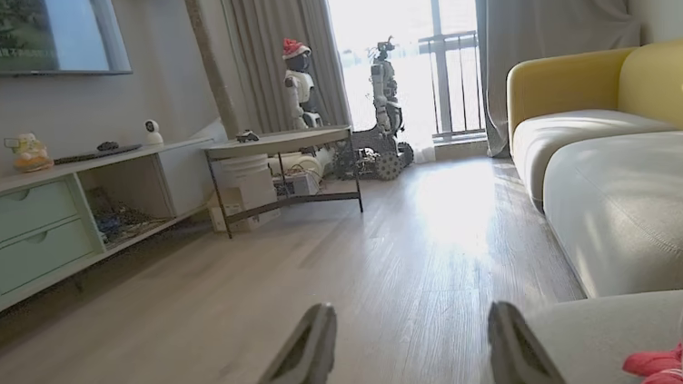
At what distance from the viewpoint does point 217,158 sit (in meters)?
2.331

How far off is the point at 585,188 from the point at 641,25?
244.1 cm

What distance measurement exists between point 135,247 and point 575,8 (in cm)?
323.7

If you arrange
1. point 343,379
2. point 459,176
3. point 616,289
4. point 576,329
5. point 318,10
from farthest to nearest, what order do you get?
point 318,10 > point 459,176 > point 343,379 > point 616,289 > point 576,329

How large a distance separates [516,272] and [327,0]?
296.7cm

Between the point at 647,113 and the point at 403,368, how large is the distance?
5.753 ft

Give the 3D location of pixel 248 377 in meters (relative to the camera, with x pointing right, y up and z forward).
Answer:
(-0.224, -0.449, 1.093)

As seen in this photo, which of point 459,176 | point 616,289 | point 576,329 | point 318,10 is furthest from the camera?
point 318,10

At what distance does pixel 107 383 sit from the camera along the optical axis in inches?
47.28

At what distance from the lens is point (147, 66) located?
2.789 meters

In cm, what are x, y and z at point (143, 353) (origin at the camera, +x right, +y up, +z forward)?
(-55.7, -46.3, 133.0)

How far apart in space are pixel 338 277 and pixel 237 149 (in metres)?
0.994

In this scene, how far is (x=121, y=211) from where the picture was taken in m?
2.290

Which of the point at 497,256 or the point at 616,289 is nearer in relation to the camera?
the point at 616,289

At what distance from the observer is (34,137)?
1972mm

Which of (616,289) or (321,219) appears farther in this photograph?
(321,219)

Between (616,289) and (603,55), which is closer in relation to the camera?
(616,289)

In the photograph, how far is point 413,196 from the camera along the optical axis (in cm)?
262.0

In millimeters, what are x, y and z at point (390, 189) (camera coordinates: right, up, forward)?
(318, 15, 2942)

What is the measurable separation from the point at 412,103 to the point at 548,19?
1.197 m

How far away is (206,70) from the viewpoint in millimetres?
2981

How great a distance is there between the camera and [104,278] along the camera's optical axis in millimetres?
2152

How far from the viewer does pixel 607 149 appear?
1249 mm
